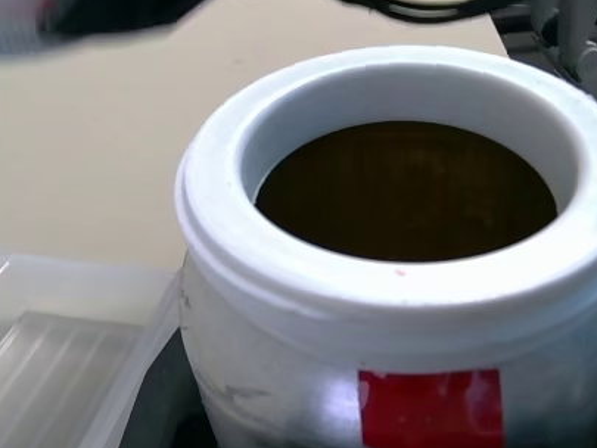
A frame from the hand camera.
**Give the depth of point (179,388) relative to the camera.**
8.2 cm.

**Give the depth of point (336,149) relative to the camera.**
8.9 cm.

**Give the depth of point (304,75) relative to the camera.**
8.2 cm.

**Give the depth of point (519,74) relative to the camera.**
7.8 cm.

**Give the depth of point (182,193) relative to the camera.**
6.8 cm.

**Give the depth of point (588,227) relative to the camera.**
5.6 cm.

